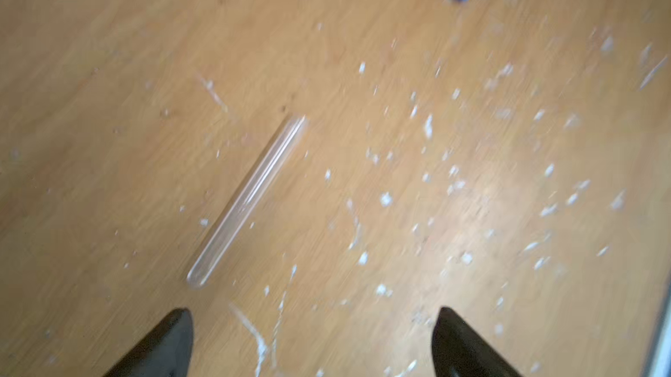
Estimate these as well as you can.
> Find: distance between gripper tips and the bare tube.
0.152 m
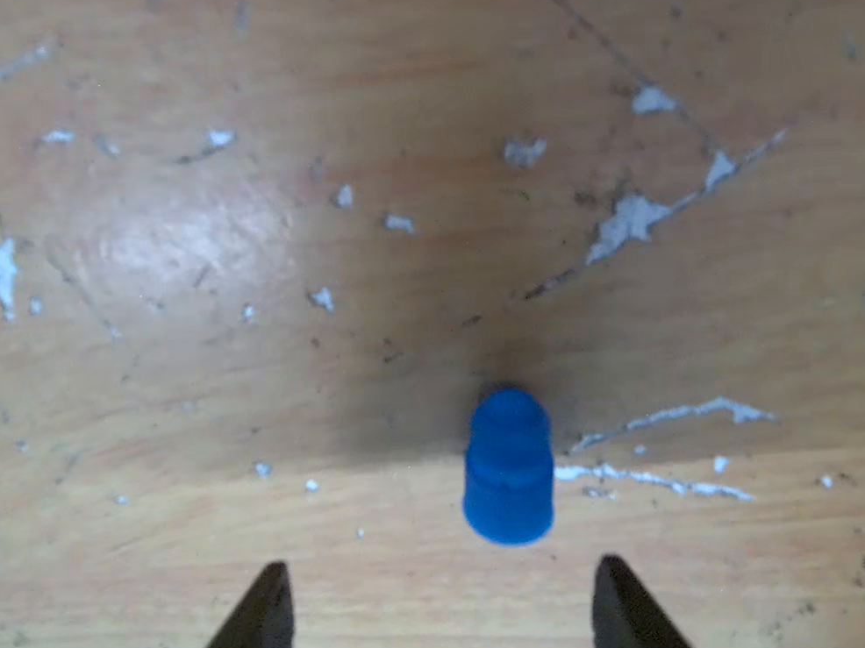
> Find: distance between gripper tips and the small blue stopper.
0.024 m
